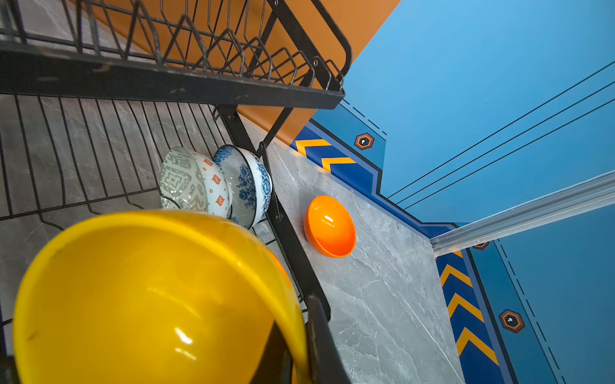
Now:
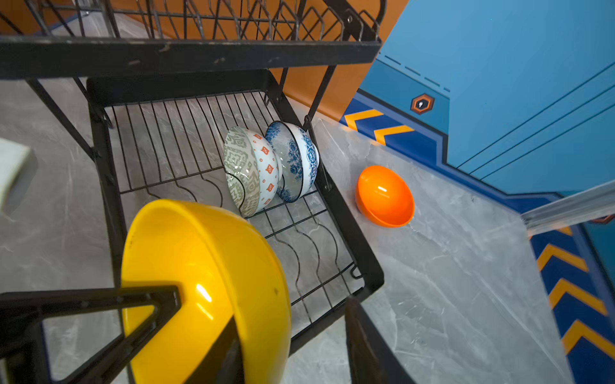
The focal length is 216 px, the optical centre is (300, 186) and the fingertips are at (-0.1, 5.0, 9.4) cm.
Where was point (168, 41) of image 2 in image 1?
[108, 61]
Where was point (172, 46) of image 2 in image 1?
[114, 68]
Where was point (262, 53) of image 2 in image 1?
[229, 90]
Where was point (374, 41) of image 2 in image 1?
[339, 91]
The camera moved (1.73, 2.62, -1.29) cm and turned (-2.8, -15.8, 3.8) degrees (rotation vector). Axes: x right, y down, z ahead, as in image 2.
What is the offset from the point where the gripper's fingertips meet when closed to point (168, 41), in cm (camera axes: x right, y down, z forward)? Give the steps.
Match in image 1: (108, 61)
Lens distortion: small
Without the rotation = (108, 61) rotated by (2.8, 15.8, -3.8) degrees = (186, 80)
Disparity in y = 80 - 41 = 39 px
Pixels from centre = 80 - 186 = -106 px
Depth = (focal length * move down - pixels from centre * move ahead) / disparity = (216 * 2.62 - (-106) * (-1.29)) / 39 = (565.92 - 136.74) / 39 = 429.18 / 39 = 11.0 cm
Right of the camera: about -6.7 cm
Down from the camera: about -6.9 cm
Offset = (right, down, depth) - fingertips = (-6.7, -6.9, 11.0) - (-0.1, 5.0, 9.4) = (-6.6, -11.9, 1.6) cm
Is that point where the fingertips would close? no
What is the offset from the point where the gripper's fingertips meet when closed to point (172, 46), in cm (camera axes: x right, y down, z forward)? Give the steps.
Match in image 1: (114, 68)
Lens distortion: small
Without the rotation = (114, 68) rotated by (2.8, 15.8, -3.8) degrees = (191, 85)
Disparity in y = 85 - 46 = 39 px
Pixels from centre = 85 - 186 = -101 px
Depth = (focal length * move down - pixels from centre * move ahead) / disparity = (216 * 2.62 - (-101) * (-1.29)) / 39 = (565.92 - 130.29) / 39 = 435.63 / 39 = 11.2 cm
Right of the camera: about -6.6 cm
Down from the camera: about -6.8 cm
Offset = (right, down, depth) - fingertips = (-6.6, -6.8, 11.2) - (-0.1, 5.0, 9.4) = (-6.5, -11.8, 1.8) cm
Is that point where the fingertips would close? no
